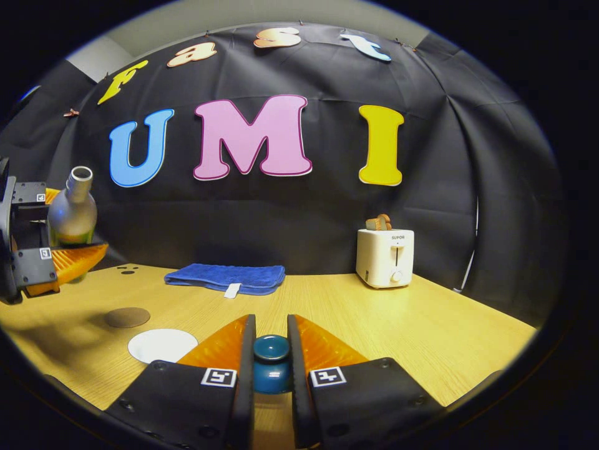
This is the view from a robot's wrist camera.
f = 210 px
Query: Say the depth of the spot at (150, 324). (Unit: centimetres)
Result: 24.2 cm
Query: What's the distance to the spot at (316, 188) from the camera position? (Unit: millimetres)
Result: 617 mm
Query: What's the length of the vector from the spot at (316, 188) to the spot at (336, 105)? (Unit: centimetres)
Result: 33.0 cm
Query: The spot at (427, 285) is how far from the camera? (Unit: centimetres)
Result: 45.9 cm
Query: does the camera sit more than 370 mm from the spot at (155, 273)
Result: Yes
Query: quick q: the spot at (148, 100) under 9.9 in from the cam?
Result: No
